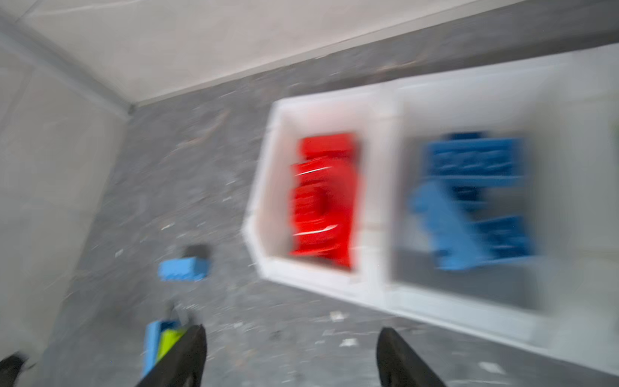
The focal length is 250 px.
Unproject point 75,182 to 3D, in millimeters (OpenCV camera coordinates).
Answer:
(-577, -26, 581)

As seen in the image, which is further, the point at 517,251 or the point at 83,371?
the point at 83,371

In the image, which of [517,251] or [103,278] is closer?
[517,251]

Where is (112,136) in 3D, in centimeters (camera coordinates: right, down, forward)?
(-54.2, -14.7, 65.5)

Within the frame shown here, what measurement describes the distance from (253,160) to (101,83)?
1.645ft

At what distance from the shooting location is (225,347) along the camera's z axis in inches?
11.84

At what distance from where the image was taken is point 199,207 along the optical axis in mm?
397

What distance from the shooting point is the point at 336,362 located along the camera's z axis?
0.25 m

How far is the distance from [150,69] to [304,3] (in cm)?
36.0

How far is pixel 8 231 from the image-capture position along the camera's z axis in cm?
47.9

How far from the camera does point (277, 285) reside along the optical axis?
0.978 ft

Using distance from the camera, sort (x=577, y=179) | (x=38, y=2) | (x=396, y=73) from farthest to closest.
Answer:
(x=38, y=2)
(x=396, y=73)
(x=577, y=179)

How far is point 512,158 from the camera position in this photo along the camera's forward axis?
207 mm

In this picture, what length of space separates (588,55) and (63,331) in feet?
2.56

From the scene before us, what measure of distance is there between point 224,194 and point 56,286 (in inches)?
20.79

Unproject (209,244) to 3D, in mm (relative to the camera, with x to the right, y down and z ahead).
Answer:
(-148, 70, 362)

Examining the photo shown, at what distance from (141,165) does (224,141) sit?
9.08 inches

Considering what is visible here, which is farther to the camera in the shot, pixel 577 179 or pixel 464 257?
pixel 464 257

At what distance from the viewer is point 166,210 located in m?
0.43

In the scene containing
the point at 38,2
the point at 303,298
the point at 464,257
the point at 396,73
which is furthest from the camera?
the point at 38,2

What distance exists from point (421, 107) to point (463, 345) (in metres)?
0.19

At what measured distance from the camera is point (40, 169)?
52.5 centimetres

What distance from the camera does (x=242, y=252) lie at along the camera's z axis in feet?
1.09
